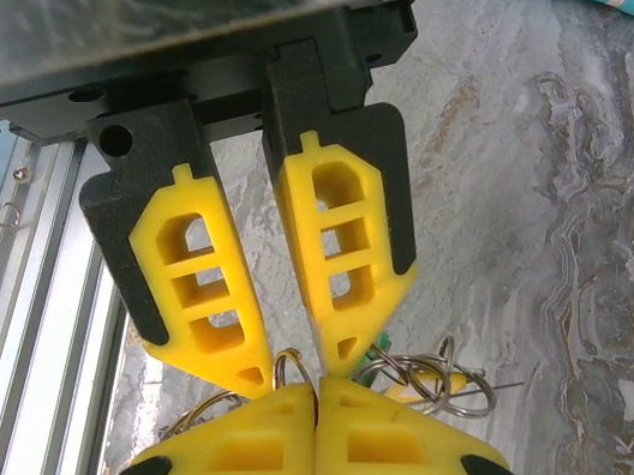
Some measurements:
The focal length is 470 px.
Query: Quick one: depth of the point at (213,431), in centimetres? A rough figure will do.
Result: 7
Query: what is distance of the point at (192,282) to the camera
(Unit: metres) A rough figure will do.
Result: 0.11
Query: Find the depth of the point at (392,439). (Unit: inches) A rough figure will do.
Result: 3
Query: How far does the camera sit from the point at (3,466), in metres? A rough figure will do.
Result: 0.25
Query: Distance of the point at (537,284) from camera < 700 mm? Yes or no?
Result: Yes
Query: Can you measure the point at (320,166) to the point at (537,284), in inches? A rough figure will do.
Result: 9
